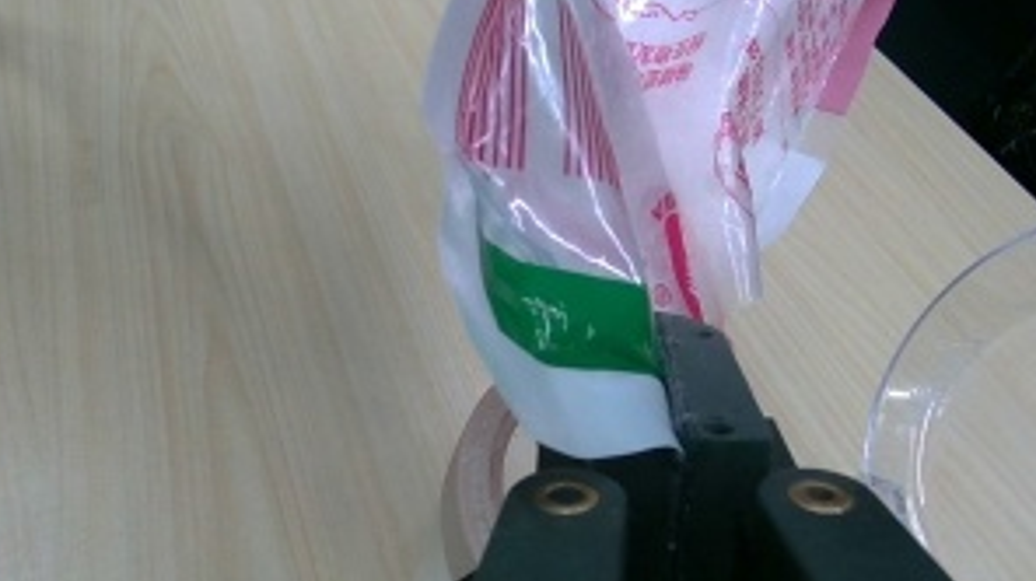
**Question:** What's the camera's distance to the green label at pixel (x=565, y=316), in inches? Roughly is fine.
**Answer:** The range from the camera to the green label at pixel (x=565, y=316) is 4 in.

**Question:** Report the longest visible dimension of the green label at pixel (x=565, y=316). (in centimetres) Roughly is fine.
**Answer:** Tip to tip, the green label at pixel (x=565, y=316) measures about 2 cm.

